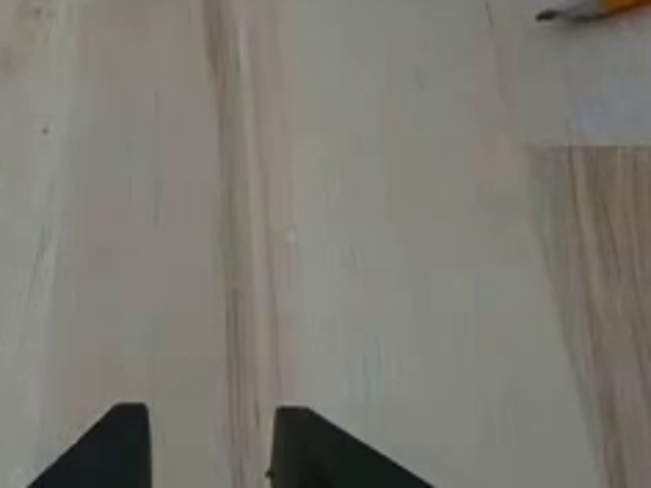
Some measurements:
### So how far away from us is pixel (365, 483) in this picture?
around 84mm

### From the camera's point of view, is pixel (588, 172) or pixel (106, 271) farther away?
pixel (588, 172)

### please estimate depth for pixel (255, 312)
around 165mm

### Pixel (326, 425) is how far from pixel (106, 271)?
around 78mm

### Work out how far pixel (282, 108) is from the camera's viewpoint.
around 193mm

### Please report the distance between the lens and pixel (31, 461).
around 142mm

